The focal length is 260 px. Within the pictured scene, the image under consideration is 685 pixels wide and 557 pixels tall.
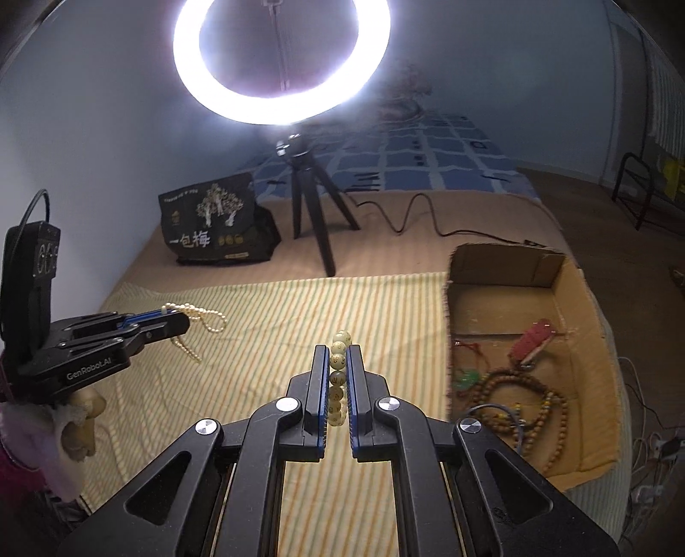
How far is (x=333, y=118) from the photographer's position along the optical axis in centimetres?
93.2

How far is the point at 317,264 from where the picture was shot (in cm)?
40.8

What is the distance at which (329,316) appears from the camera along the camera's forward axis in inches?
12.82

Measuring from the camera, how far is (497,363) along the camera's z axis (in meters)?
0.230

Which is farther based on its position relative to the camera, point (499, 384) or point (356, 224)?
point (356, 224)

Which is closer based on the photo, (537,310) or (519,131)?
(537,310)

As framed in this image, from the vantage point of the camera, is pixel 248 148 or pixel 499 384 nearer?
pixel 499 384

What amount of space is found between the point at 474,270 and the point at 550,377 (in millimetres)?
161

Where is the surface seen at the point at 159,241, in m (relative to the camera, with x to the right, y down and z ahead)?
(-0.478, -0.118, 0.586)

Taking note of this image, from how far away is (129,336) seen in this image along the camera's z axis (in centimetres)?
13.2

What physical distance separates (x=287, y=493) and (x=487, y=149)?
100.2cm

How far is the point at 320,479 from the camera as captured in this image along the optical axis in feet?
0.635

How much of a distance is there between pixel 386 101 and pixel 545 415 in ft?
3.545

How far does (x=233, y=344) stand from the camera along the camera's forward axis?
321 millimetres

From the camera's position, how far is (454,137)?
81.3cm

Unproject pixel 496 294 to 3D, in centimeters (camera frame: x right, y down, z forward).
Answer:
(19.9, 1.2, 28.6)

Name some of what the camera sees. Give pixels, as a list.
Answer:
- cardboard box (574, 274)
- bead bracelet (338, 364)

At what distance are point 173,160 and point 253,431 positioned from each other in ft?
2.876
